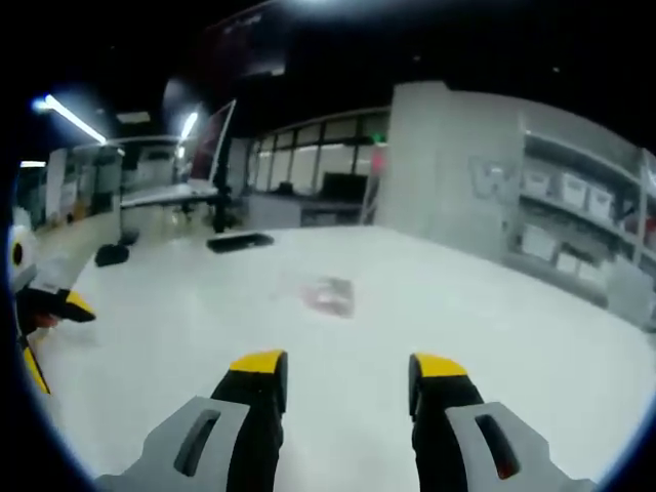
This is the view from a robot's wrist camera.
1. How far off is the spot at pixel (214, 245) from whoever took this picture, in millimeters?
441 mm
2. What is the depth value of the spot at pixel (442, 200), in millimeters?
2328 mm
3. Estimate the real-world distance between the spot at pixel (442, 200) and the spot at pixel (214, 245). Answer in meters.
2.474 m
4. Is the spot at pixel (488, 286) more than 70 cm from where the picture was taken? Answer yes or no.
no
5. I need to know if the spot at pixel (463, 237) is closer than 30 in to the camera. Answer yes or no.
no
